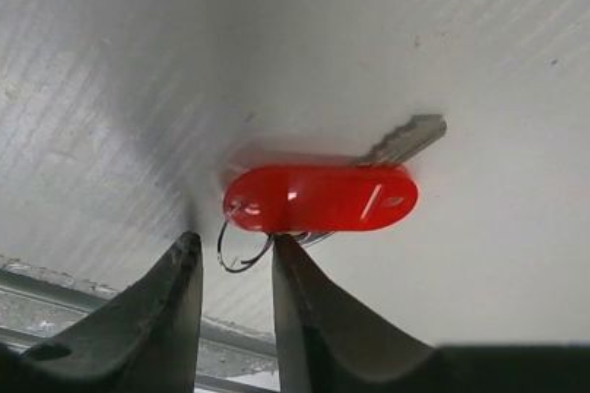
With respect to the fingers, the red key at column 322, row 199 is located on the right.
